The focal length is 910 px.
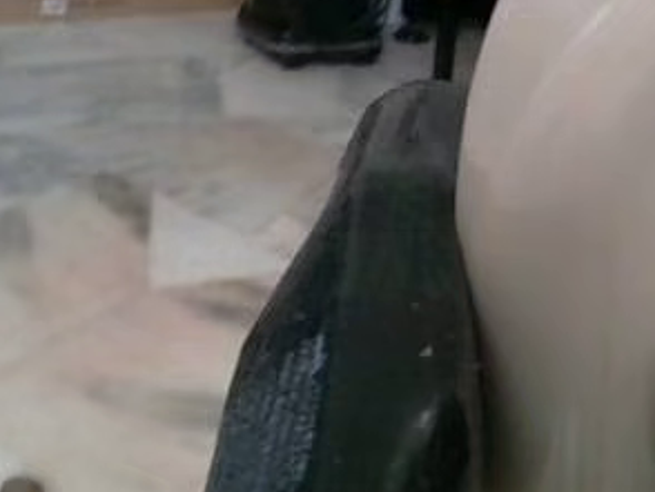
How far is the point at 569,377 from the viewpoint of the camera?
0.064 meters

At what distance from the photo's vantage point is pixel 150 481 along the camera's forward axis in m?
0.998

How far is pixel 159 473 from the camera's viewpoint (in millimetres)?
1008

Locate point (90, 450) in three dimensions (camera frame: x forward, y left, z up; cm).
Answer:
(103.0, 24.7, -21.4)

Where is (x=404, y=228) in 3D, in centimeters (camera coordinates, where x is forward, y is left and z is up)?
(6.5, -0.6, 0.1)

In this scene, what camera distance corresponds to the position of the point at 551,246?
0.059m

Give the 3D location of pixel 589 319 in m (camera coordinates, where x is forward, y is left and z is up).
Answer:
(0.061, -0.018, -0.005)

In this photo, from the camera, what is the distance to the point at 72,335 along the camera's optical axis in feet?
3.847

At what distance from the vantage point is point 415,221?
65mm

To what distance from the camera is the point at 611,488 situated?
0.231 feet

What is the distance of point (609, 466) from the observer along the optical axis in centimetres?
6.9

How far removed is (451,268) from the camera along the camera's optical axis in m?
0.062
